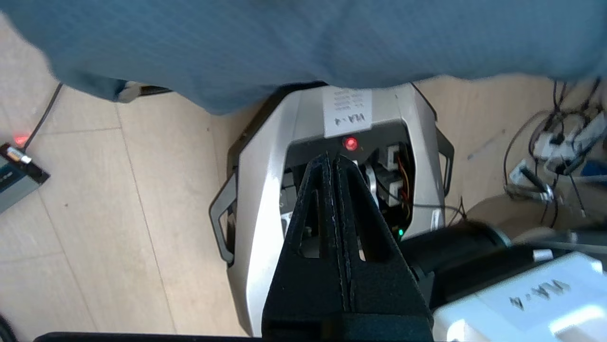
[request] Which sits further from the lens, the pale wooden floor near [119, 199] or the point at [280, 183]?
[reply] The pale wooden floor near [119, 199]
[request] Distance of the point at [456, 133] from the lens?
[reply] 103.2 cm
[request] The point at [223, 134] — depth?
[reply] 77.7 cm
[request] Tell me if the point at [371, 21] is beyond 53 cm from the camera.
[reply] Nope
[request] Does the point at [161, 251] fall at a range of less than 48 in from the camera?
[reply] Yep
